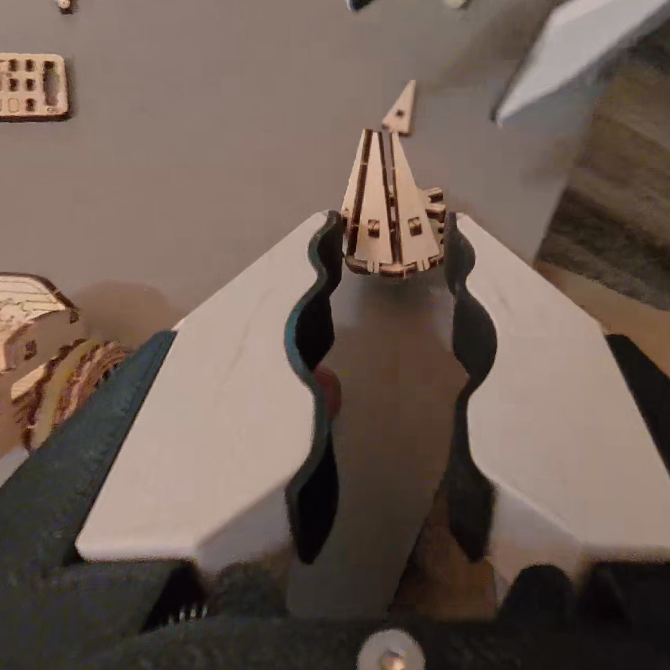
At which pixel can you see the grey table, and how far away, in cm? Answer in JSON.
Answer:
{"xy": [197, 30], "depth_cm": 22.1}

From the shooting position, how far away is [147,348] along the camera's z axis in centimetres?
9.6

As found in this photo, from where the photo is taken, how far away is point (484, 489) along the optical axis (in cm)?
7.2

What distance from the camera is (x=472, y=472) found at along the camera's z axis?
0.073m

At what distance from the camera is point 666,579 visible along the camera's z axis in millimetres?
60

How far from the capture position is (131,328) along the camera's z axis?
165 mm

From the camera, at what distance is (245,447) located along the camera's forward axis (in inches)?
3.09

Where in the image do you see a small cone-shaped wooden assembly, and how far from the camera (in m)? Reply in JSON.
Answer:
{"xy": [387, 217], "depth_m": 0.147}

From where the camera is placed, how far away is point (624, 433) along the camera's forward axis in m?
0.075
